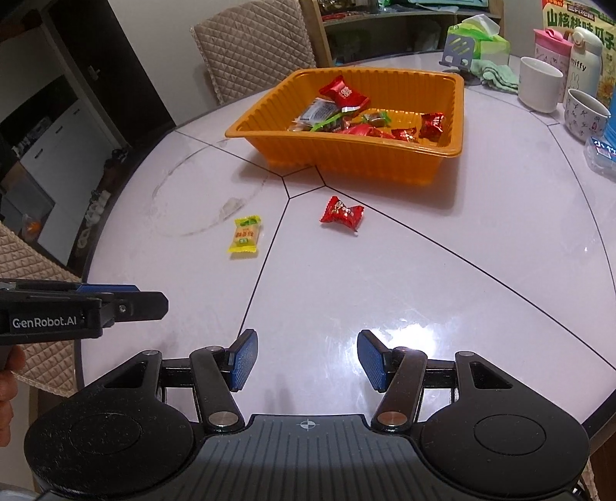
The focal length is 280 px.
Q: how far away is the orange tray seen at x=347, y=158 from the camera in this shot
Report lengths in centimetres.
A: 30.3 centimetres
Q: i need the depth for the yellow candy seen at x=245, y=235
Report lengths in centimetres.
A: 29.3 centimetres
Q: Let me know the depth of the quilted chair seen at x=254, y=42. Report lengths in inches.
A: 33.8 inches
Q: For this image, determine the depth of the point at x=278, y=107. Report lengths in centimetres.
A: 37.7 centimetres
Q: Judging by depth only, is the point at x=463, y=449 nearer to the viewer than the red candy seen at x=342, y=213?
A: yes
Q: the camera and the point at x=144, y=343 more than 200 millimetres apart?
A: yes
